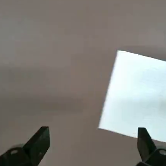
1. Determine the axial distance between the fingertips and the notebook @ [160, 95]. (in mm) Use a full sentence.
The along-axis distance from the fingertips to the notebook @ [160, 95] works out to 230 mm.
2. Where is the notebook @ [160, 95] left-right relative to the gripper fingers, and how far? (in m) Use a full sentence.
Measured sideways from the fingers, the position of the notebook @ [160, 95] is 0.15 m to the right.
